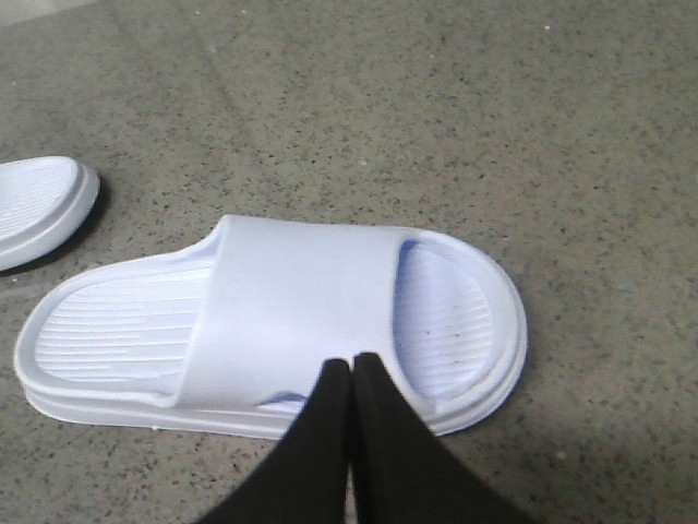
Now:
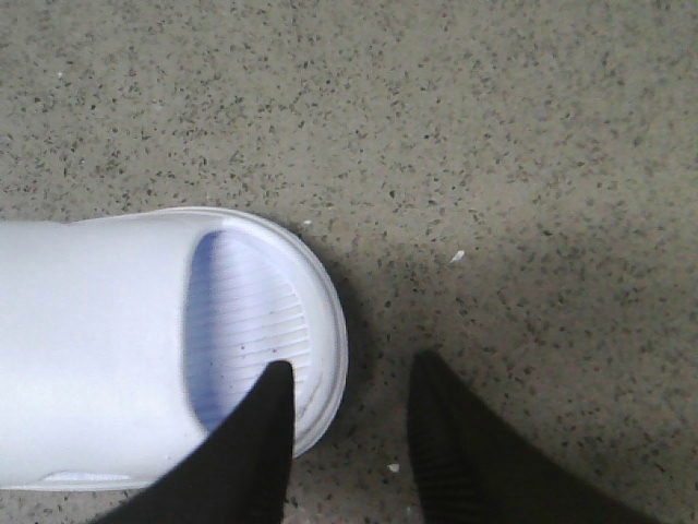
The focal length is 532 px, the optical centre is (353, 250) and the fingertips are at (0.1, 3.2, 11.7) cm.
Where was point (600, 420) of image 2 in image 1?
out of view
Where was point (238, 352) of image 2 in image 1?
[423, 336]
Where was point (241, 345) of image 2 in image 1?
[427, 331]
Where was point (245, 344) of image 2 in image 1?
[430, 331]
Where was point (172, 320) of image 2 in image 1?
[386, 288]
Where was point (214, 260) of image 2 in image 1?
[407, 266]
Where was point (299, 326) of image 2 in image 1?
[481, 316]
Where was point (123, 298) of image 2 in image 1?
[349, 270]
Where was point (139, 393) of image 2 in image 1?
[357, 336]
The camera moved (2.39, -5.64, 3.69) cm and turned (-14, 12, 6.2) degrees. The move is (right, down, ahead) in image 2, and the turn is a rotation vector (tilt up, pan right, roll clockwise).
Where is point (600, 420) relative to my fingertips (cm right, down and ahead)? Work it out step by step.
Same point in image 1: out of view, so can't triangulate
Depth by eye ~ 18.0 cm
Right of the camera = (x - centre x) * depth / focal length = (600 - 353) * 18.0 / 532 = 8.4 cm
Down from the camera = (y - centre y) * depth / focal length = (420 - 250) * 18.0 / 532 = 5.8 cm
From the fingertips = (right, down, depth) - fingertips = (8.4, 5.8, 18.0) - (0.1, 3.2, 11.7) = (8.3, 2.6, 6.3) cm
Between the fingers? no
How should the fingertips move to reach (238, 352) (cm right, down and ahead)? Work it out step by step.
Same point in image 1: (423, 336)
Lens distortion: small
Corrected for the turn = (423, 336) rotated by (14, -12, -6.2) degrees = (312, 203)
Shift in y = 203 - 352 = -149 px
Pixels from centre = 203 - 250 = -47 px
Depth = (focal length * move down - pixels from centre * move ahead) / shift = (532 * (-5.64) - (-47) * 3.69) / (-149) = (-3000.48 - (-173.43)) / (-149) = -2827.05 / (-149) = 19.0 cm
Right of the camera = (x - centre x) * depth / focal length = (238 - 353) * 19.0 / 532 = -4.1 cm
Down from the camera = (y - centre y) * depth / focal length = (352 - 250) * 19.0 / 532 = 3.6 cm
From the fingertips = (right, down, depth) - fingertips = (-4.1, 3.6, 19.0) - (0.1, 3.2, 11.7) = (-4.2, 0.4, 7.3) cm
Between the fingers? no
